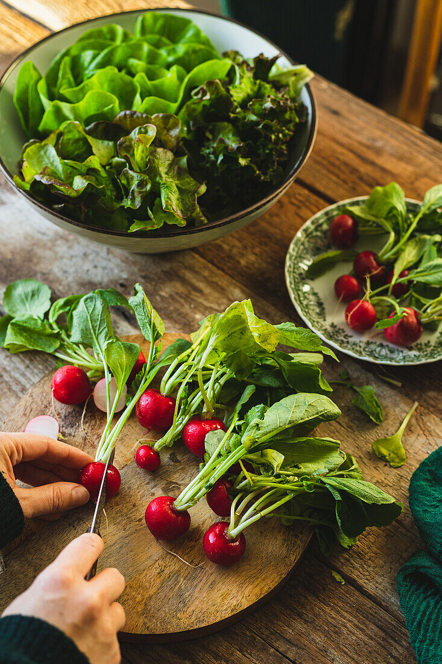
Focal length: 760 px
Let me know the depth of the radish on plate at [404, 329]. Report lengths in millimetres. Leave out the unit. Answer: 620
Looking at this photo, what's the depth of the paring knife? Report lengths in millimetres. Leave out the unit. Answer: 511
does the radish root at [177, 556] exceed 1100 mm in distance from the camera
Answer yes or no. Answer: No
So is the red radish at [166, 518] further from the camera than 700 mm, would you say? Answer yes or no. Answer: No
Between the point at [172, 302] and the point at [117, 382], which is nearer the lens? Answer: point at [117, 382]
